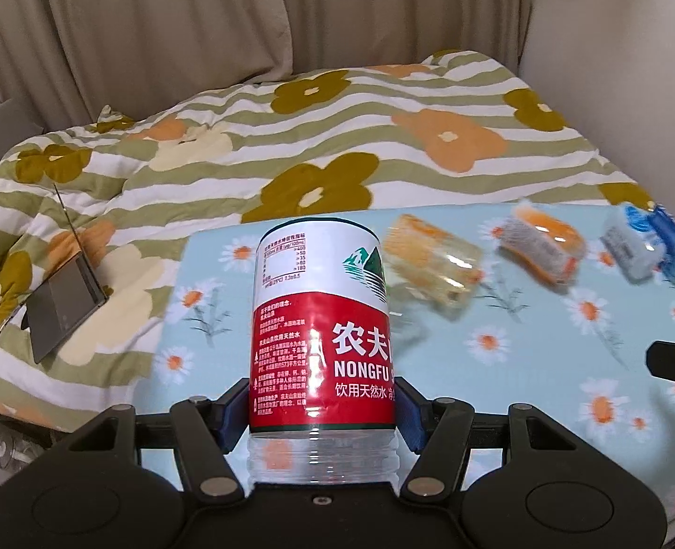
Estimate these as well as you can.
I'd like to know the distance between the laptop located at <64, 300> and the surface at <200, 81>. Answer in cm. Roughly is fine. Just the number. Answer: 105
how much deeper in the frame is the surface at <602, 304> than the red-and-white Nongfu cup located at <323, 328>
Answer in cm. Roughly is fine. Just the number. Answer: 16
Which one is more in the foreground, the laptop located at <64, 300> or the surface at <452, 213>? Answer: surface at <452, 213>
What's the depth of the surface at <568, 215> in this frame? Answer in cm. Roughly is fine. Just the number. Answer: 38
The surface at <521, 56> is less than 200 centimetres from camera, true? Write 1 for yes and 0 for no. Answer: 1
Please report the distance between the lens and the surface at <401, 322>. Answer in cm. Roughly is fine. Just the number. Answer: 30
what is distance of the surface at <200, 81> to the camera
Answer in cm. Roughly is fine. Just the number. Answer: 121
